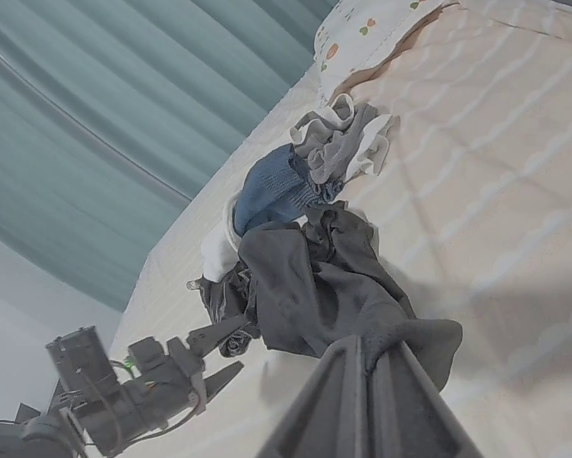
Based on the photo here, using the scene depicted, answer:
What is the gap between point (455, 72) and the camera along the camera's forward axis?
1.378 feet

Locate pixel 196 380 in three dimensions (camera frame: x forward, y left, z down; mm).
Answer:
(357, 102, 167)

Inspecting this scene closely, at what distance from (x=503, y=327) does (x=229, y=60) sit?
5.563 feet

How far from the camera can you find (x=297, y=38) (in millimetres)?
1477

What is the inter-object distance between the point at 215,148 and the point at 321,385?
6.324 feet

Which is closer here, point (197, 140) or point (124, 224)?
point (197, 140)

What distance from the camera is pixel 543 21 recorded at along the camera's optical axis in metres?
0.284

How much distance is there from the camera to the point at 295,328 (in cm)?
38.1

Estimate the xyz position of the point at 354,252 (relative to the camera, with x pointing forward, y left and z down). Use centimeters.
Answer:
(39.0, -8.2, 2.9)

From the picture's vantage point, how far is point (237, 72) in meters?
1.591

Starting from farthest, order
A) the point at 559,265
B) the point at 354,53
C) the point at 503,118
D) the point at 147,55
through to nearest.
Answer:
the point at 147,55 → the point at 354,53 → the point at 503,118 → the point at 559,265

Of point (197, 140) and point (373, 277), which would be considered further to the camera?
point (197, 140)

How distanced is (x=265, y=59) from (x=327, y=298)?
59.89 inches

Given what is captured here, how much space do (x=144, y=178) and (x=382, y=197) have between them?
193.3 centimetres

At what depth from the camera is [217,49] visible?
4.961 feet

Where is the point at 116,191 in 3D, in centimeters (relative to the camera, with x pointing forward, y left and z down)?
(211.4, 113.9, -21.5)

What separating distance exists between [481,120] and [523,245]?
0.183 metres

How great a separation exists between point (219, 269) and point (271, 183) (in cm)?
19.9

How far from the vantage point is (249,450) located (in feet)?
1.316

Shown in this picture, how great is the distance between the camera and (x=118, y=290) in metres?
2.818

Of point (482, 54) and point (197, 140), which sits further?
point (197, 140)

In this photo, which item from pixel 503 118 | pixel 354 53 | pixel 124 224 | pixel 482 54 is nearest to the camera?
pixel 503 118

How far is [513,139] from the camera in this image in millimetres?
282
